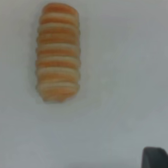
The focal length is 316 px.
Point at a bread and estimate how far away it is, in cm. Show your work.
Pixel: (58, 51)
Endpoints: (58, 2), (58, 102)
Span in the image = 102 - 2 = 100 px
Physical span: about 14.3 cm
Distance = focal length * physical span / span in the image = 316 * 14.3 / 100 = 45.2 cm
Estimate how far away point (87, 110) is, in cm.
45.8
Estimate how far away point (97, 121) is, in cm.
45.5
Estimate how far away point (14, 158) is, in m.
0.43
